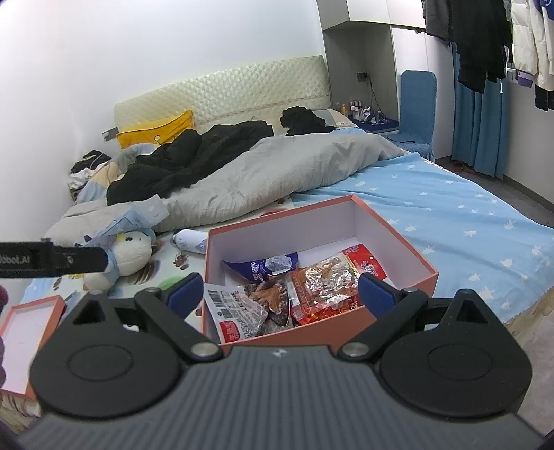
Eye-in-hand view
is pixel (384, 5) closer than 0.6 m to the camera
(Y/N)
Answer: N.
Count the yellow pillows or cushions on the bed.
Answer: One
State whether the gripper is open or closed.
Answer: The gripper is open.
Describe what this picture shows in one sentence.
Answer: A black gripper is in front of an open pinkish box of snack packets and wrappers on a bed with rumpled bedding, in a room with clothes hanging at the upper right.
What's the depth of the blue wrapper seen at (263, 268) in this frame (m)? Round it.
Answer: 0.52 m.
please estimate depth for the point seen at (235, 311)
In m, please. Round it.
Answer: 0.38 m.
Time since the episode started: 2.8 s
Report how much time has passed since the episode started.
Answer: 2.8 s
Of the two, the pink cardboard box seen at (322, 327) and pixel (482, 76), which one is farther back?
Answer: Pixel (482, 76).
